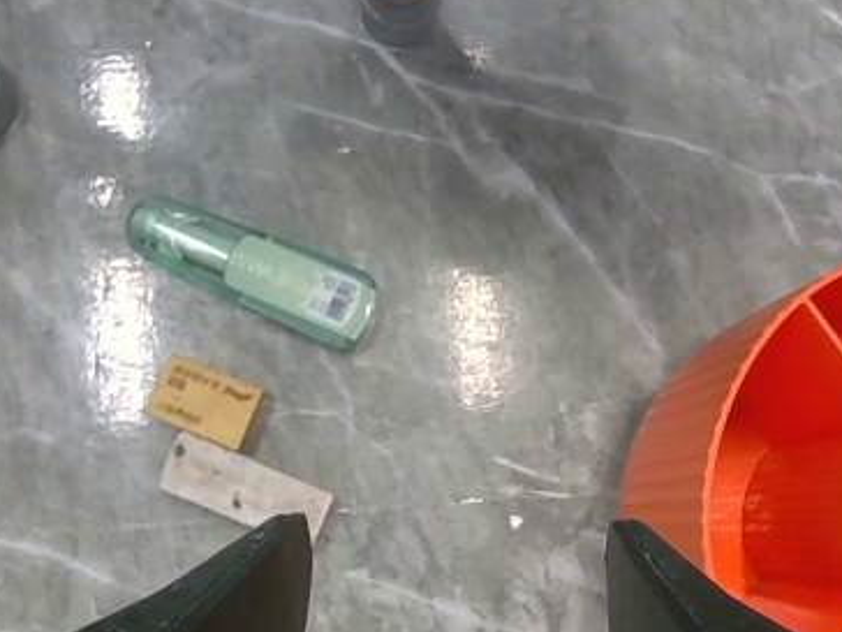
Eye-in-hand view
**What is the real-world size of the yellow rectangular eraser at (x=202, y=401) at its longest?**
1.3in

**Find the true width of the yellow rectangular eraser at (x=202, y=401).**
0.8in

